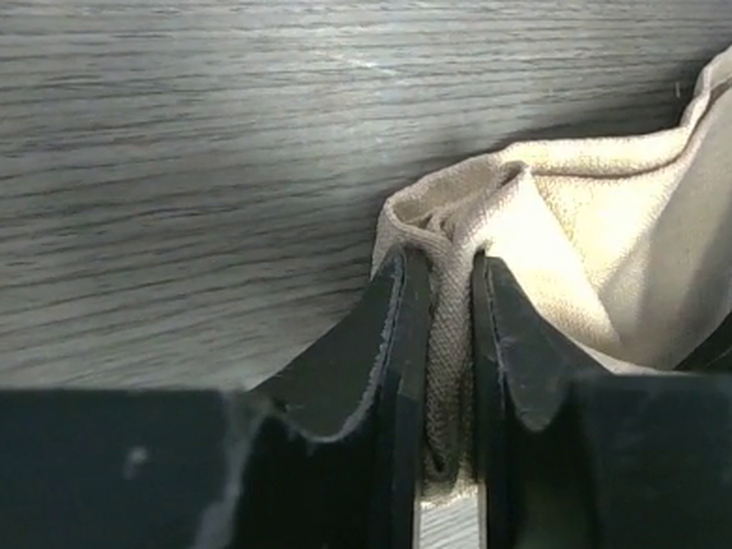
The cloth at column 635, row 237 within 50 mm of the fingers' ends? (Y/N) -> N.
